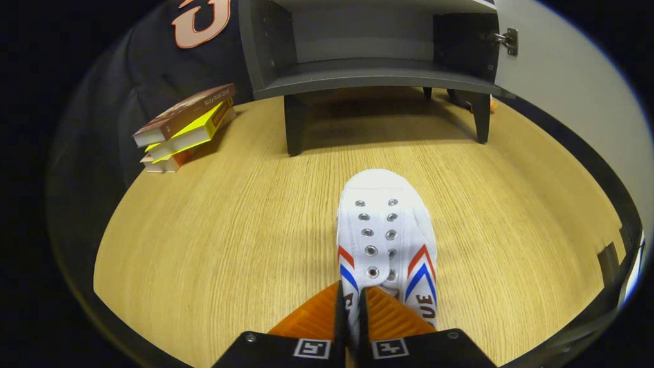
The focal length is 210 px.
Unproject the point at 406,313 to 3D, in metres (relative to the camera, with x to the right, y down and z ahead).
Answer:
(0.041, 0.081, 0.089)

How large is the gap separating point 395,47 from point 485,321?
604 mm

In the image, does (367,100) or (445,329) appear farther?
(367,100)

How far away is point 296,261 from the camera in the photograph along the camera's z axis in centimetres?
18.7

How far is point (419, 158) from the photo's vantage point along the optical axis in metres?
0.282

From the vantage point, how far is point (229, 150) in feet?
1.205

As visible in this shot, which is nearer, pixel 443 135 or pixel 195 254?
pixel 195 254

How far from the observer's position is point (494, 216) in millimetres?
188

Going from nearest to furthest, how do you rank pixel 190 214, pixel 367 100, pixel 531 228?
1. pixel 531 228
2. pixel 190 214
3. pixel 367 100

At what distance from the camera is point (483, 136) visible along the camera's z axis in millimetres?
286

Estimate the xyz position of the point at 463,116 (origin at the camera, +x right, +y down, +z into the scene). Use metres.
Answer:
(0.299, -0.184, 0.381)

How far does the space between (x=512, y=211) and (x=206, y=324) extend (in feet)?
1.252

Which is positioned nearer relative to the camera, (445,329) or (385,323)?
(385,323)

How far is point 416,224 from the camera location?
0.143 metres

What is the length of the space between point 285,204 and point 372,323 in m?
0.185

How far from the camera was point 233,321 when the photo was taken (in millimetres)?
143

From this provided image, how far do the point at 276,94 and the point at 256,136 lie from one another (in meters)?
0.181

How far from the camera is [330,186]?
0.259 meters

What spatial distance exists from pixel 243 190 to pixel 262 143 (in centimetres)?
12.8

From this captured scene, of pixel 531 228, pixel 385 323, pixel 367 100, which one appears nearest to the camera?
pixel 385 323

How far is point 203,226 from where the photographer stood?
0.763 feet

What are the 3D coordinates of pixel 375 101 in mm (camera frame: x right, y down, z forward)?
(108, -229, 459)

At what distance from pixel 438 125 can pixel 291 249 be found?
36.1 cm
